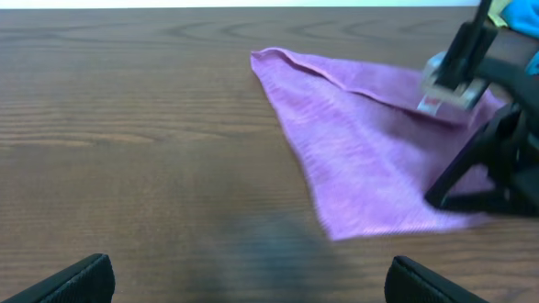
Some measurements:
Would the part of the mauve cloth at (376, 150) be in the half of this photo touching the neighbouring image if the neighbour went on the left?
no

Dragging the small white tag at (430, 109) to the left in the image: toward the centre or away from the centre?
toward the centre

